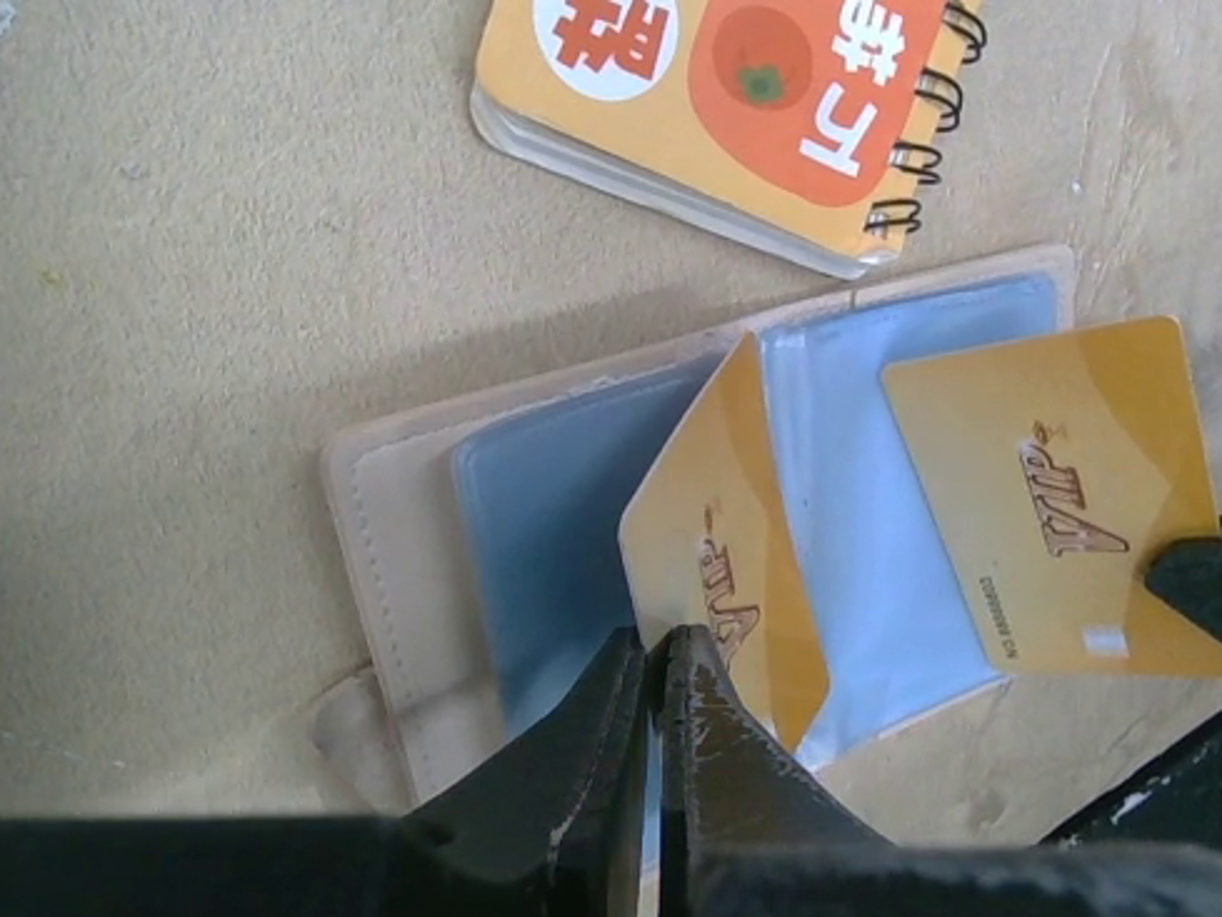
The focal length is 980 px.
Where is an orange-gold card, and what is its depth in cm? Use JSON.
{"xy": [1060, 460], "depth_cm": 18.5}
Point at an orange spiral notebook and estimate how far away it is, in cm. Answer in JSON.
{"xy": [733, 51], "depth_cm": 15.1}
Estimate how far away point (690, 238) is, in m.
0.17
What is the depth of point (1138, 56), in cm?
21.0
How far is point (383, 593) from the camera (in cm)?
15.7
